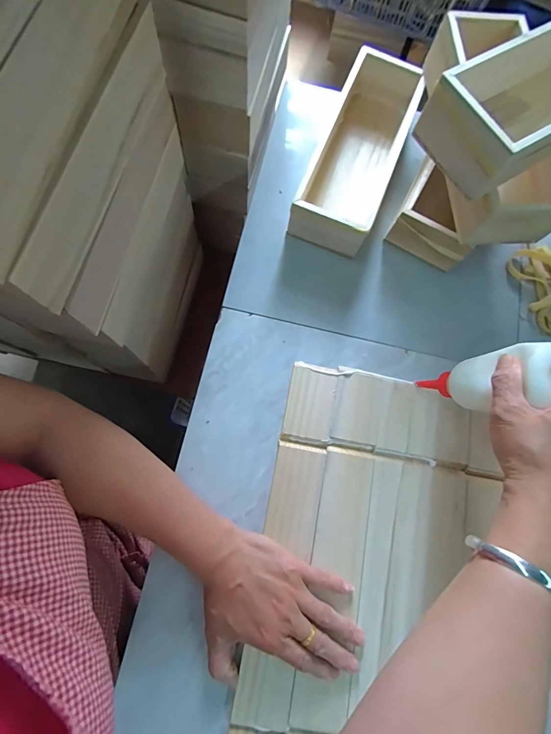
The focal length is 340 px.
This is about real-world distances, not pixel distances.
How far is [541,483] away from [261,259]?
38.5 cm

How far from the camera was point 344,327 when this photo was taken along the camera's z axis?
17.62 inches

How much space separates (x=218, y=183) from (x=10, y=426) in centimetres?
47.8

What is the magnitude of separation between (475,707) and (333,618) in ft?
0.587

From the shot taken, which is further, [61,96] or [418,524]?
[418,524]

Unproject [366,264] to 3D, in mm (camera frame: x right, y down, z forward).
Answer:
(128, -143, 470)

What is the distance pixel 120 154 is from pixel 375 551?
1.577 feet

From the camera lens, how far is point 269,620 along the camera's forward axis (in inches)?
12.39

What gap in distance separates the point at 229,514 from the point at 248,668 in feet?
0.480

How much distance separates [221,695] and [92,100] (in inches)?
21.63

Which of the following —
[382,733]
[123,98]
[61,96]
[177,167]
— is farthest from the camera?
[177,167]

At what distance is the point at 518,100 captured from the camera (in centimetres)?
38.5

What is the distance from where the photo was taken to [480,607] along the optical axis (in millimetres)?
212

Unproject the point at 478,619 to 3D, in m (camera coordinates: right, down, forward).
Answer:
(0.125, 0.156, 0.207)

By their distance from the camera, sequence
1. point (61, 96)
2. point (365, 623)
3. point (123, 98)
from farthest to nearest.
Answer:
1. point (365, 623)
2. point (123, 98)
3. point (61, 96)

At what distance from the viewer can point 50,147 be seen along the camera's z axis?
0.769 feet

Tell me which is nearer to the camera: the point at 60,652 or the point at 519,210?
the point at 60,652

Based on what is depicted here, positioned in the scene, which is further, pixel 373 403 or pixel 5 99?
pixel 373 403

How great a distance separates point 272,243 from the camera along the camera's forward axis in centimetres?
47.0

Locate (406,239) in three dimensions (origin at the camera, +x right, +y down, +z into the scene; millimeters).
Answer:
(181, -176, 464)

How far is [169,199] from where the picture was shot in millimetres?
445

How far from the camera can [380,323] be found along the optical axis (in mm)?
452

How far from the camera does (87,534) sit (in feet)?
1.213
